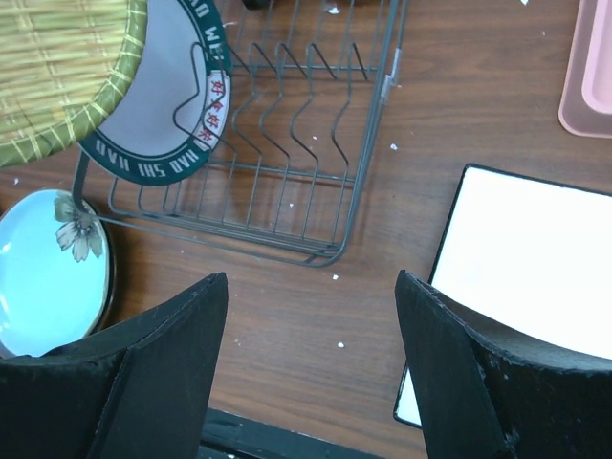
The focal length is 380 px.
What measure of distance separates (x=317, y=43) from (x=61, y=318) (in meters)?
0.42

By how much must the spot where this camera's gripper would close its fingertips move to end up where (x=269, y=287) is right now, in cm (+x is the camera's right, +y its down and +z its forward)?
(-4.4, 3.5, 23.6)

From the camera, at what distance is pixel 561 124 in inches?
12.73

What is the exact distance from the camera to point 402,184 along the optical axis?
358 mm

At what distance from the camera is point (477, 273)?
11.70 inches

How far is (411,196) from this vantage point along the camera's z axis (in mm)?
354

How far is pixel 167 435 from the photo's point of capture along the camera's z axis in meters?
0.09

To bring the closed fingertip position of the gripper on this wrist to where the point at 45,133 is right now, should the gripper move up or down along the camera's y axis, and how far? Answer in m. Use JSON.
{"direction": "up", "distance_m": 0.073}

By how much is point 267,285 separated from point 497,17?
34.0 cm

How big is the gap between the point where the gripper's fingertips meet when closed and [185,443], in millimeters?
70

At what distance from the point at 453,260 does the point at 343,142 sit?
0.16 metres

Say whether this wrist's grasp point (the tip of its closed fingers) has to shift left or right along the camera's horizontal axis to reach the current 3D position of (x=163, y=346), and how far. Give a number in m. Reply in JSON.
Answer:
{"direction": "left", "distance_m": 0.034}

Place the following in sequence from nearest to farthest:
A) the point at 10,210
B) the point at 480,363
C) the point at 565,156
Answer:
the point at 480,363, the point at 565,156, the point at 10,210

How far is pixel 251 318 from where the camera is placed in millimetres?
386

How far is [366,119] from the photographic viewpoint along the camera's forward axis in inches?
14.82

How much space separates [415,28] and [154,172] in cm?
29.0

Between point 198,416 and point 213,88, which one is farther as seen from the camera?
point 213,88

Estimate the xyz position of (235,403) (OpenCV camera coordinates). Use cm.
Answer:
(-7.9, 17.1, 38.1)

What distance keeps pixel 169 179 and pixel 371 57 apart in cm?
23.5

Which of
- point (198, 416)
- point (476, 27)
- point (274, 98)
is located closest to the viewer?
point (198, 416)

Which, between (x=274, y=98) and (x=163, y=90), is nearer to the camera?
(x=163, y=90)

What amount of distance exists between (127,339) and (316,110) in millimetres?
350

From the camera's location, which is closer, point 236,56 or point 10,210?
point 236,56

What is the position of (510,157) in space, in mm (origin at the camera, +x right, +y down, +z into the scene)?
(175, -70, 333)

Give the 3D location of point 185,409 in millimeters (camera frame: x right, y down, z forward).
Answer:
(-35, 48, 102)

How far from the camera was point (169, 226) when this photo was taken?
16.93 inches

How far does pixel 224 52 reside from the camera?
38.6cm
